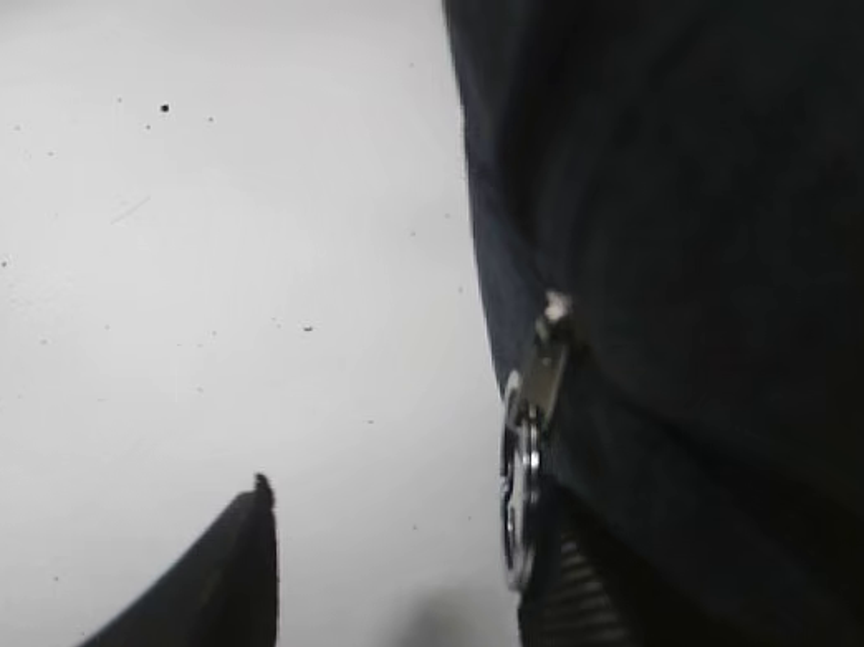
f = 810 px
(1) Hey, is the zipper slider at (522, 480) within 4 centimeters of your fingertips right now? (yes/no)
Solution: Yes
